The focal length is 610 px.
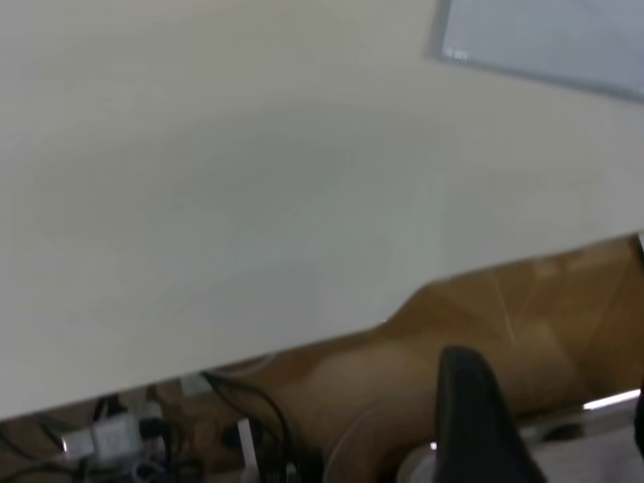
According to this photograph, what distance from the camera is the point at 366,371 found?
1.382 meters

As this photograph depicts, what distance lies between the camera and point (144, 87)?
497 mm

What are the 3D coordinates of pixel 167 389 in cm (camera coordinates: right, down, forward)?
(-35.4, 31.0, 136.0)

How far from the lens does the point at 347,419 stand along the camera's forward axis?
4.477 feet

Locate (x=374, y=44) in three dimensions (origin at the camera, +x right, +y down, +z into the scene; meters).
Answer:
(0.038, -0.169, 0.511)

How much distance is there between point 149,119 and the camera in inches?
19.34

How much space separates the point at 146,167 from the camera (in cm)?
48.3

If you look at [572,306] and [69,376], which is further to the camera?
[572,306]

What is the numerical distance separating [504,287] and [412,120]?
998mm

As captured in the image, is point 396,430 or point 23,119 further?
point 396,430

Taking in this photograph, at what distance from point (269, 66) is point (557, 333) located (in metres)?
1.115

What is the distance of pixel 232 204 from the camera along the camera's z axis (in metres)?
0.479

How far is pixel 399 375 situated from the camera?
4.535 ft

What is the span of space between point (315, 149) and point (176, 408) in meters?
1.019

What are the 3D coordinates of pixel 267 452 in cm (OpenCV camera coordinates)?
(-13.4, 44.4, 134.8)

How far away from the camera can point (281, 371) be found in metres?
1.376

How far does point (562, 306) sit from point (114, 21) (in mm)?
1194

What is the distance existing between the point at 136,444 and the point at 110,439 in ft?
0.196

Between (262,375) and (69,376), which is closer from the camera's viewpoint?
(69,376)

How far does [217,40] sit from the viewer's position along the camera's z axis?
508mm
